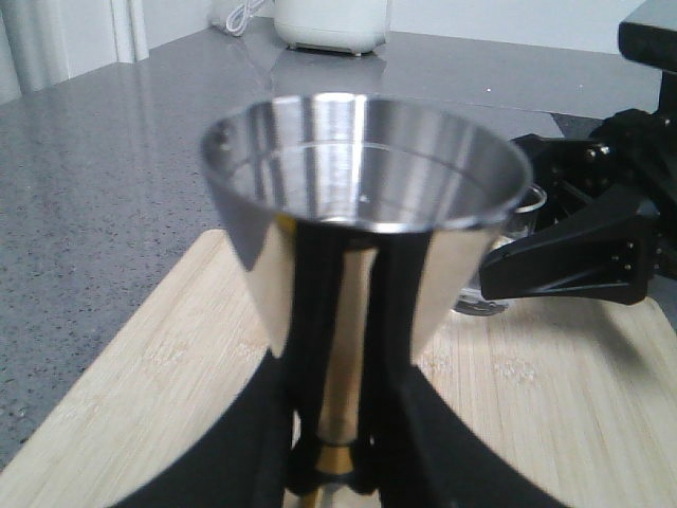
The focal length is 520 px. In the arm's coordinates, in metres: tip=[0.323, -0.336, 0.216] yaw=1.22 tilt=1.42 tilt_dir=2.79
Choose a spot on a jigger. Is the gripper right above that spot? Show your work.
Jigger: at (363, 205)
Spot straight below the gripper: (337, 381)
Error right in the image ≈ 0.004 m
Error up in the image ≈ -0.002 m
Image right, in the arm's axes = (cos(yaw), sin(yaw)) = (cos(1.22), sin(1.22)) = (0.344, 0.939)
Image up, in the arm's axes = (-sin(yaw), cos(yaw)) = (-0.939, 0.344)
Move = error right · image right + error up · image up = 0.004 · (0.344, 0.939) + (-0.002) · (-0.939, 0.344) = (0.003, 0.003) m
Target = tip + move = (0.323, -0.336) + (0.003, 0.003) = (0.326, -0.333) m
Length of the move = √(0.003² + 0.003²) = 0.004 m
Lined up (within 0.02 m)? 0.004 < 0.02, so yes
